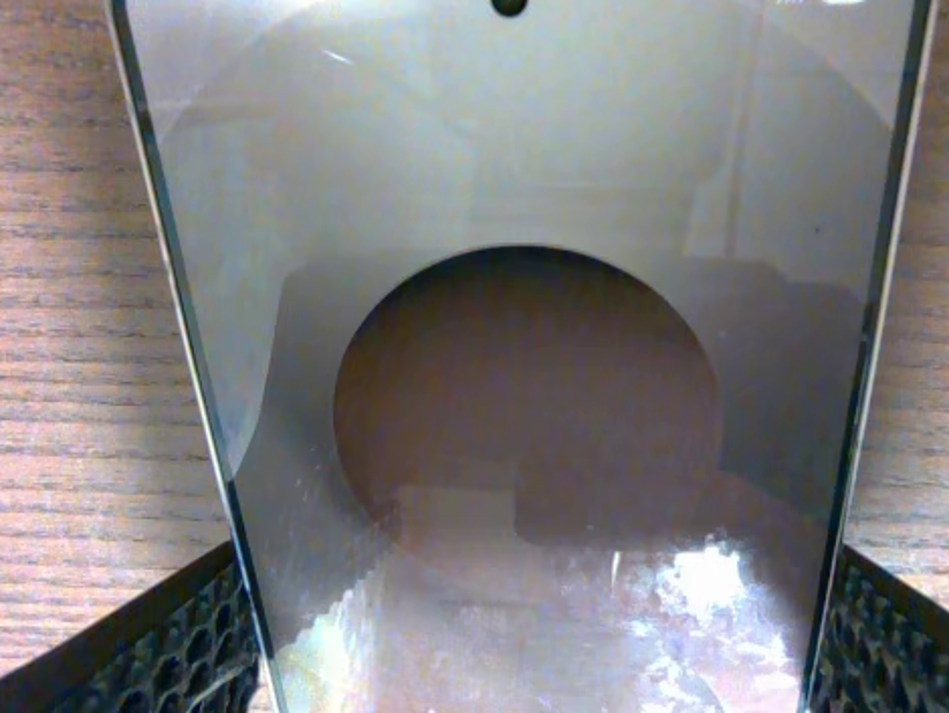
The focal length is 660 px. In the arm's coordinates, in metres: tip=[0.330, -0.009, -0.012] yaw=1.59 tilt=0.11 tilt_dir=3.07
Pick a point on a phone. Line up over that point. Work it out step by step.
Phone: pixel (528, 196)
Where the gripper would land: (533, 582)
Error right in the image ≈ -0.002 m
Error up in the image ≈ 0.055 m
Image right, in the arm's axes = (cos(yaw), sin(yaw)) = (cos(1.59), sin(1.59)) = (-0.019, 1.000)
Image up, in the arm's axes = (-sin(yaw), cos(yaw)) = (-1.000, -0.019)
Move = error right × image right + error up × image up = -0.002 × (-0.019, 1.000) + 0.055 × (-1.000, -0.019) = (-0.055, -0.003) m
Goal = tip + move = (0.330, -0.009) + (-0.055, -0.003) = (0.275, -0.012) m
Length of the move = √((-0.055)² + (-0.003)²) = 0.055 m
Lined up before moving (within 0.02 m)? 0.055 ≥ 0.02, so no
